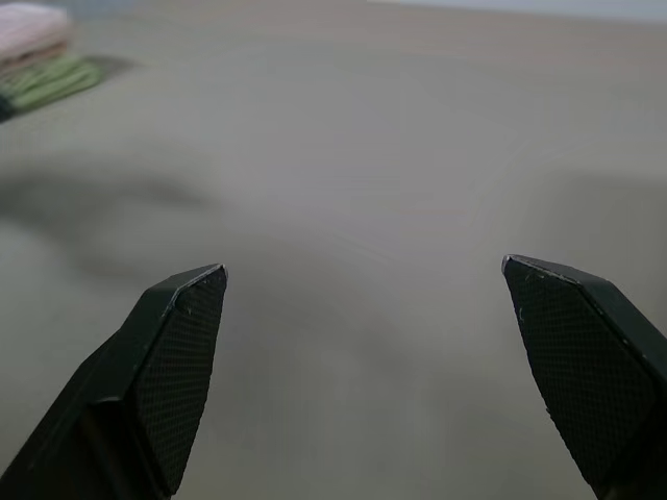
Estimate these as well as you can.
Q1. How far does the spot at pixel column 154, row 388 sit from the spot at pixel column 178, row 385 in cm? Format: JSON
A1. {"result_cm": 0.8}

Q2. For this image, determine the depth of the spot at pixel column 178, row 385. (in cm) Format: JSON
A2. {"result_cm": 7.1}

Q3. Roughly how far is the spot at pixel column 523, row 272 from the spot at pixel column 585, row 298 in the actual scene in cm? Format: JSON
A3. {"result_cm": 2.1}

Q4. Distance from camera: which is greater, the spot at pixel column 523, row 272 or the spot at pixel column 154, row 388? Format: JSON
A4. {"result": "spot at pixel column 523, row 272"}

Q5. Please tell me the depth of the spot at pixel column 575, row 331 as seen from the camera. (in cm) Format: JSON
A5. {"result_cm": 7.4}

Q6. What distance separates the spot at pixel column 616, row 292 from the spot at pixel column 192, row 407 in cm? Format: JSON
A6. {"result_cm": 8.1}

